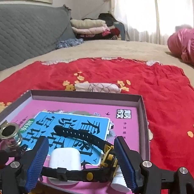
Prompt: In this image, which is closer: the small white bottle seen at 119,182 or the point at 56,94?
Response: small white bottle seen at 119,182

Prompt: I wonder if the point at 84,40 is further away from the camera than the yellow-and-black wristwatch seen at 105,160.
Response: yes

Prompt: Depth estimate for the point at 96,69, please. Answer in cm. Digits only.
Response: 51.4

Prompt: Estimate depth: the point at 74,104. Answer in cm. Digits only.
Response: 31.6

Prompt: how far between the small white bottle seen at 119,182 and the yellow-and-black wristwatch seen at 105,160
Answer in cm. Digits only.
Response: 3.1

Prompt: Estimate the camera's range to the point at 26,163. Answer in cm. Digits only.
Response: 6.7

